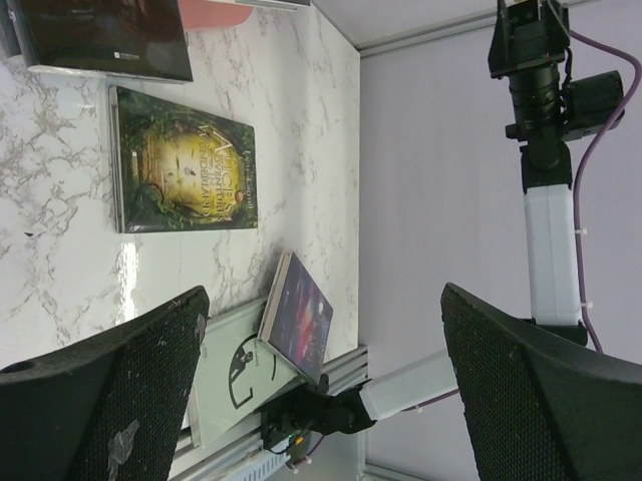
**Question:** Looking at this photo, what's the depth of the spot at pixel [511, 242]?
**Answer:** around 81.0 centimetres

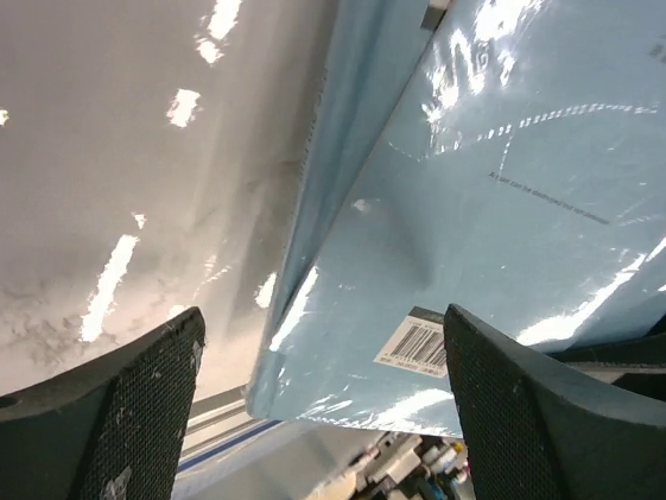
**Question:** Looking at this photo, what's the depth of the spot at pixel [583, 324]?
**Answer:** around 17.7 centimetres

